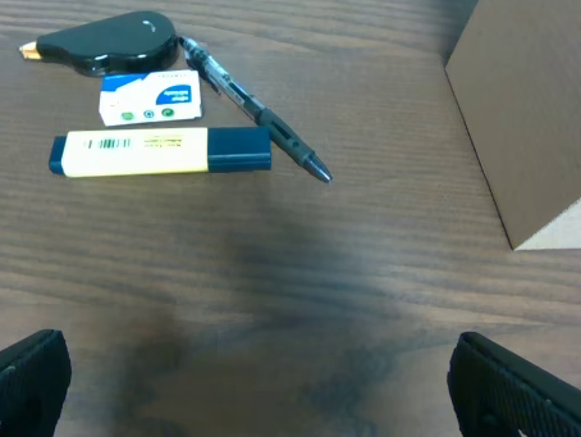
(1) Reading the photo left to right like a line of English text, do you come to the black tape dispenser before or after the photo's centre?
Solution: Before.
(2) The black tape dispenser lands on which side, left or right, if the image is flipped top-to-bottom?
Solution: Left.
